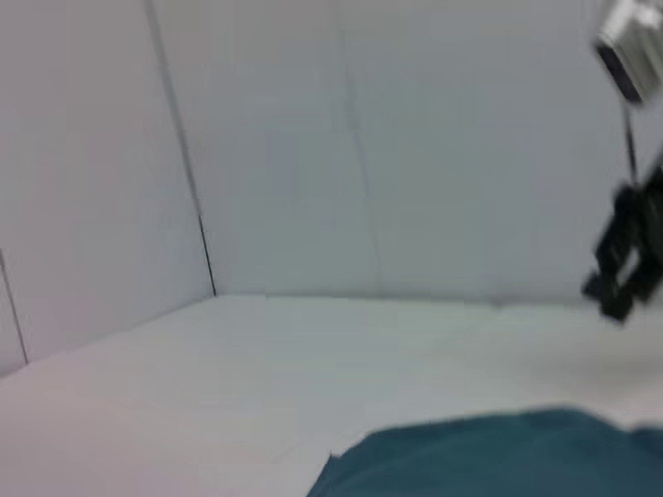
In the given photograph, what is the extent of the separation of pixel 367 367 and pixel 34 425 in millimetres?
354

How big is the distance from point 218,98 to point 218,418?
2.038 feet

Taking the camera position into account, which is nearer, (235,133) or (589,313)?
(589,313)

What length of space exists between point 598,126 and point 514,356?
0.952 ft

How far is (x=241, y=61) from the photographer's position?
3.328 ft

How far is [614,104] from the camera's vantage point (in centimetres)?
72.4

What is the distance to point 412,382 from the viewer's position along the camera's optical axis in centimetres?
64.0

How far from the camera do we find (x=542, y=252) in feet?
2.686

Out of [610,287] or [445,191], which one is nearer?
[610,287]

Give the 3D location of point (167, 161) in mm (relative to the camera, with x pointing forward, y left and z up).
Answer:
(1112, 276, 161)

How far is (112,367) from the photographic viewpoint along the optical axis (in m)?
0.828

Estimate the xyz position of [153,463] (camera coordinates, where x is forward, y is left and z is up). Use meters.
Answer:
(0.536, 0.144, -0.178)

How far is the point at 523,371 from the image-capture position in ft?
2.062

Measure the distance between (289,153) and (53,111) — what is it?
0.359m

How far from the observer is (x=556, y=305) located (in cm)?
82.0

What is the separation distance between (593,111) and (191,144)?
0.675 meters

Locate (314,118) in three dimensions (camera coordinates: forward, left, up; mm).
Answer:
(961, 15, 205)

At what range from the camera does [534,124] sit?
779 mm

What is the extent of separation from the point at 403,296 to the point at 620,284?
48.6 cm

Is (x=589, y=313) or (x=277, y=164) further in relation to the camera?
(x=277, y=164)

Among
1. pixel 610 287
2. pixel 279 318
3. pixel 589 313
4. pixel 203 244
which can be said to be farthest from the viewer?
pixel 203 244

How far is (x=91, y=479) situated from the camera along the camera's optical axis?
52.2cm

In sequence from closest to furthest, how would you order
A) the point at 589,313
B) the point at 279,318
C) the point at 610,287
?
the point at 610,287 → the point at 589,313 → the point at 279,318
